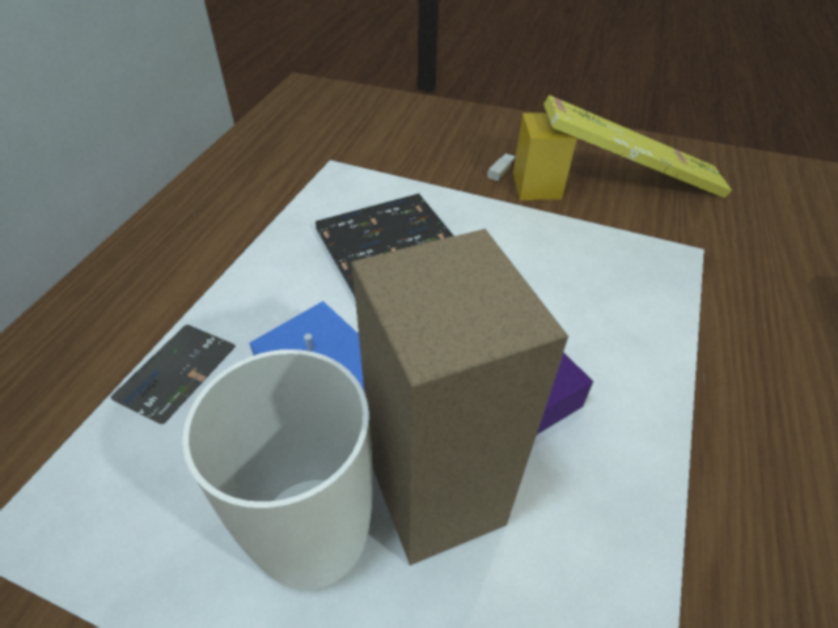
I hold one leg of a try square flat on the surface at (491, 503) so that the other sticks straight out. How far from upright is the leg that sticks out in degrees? 90°.
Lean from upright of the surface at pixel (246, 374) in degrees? 0°.
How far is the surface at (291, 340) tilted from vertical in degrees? 90°.
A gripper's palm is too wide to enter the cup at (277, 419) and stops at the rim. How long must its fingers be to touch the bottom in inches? 5 inches.
